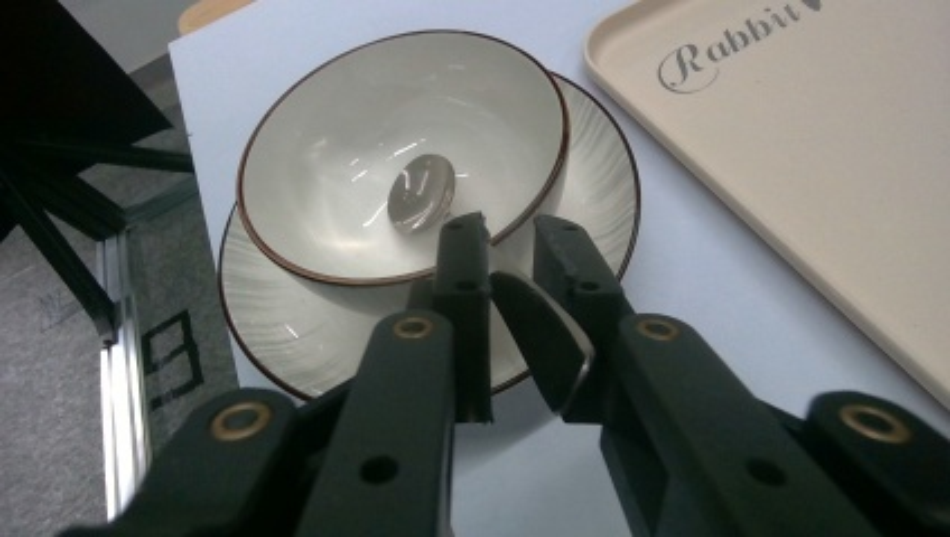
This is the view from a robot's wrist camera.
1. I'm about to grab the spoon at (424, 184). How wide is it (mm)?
It measures about 27 mm.
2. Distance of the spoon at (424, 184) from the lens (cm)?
About 20.9 cm from the camera.
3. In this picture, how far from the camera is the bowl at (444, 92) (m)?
Around 0.202 m.
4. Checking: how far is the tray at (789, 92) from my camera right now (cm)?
The camera is 23.2 cm from the tray at (789, 92).
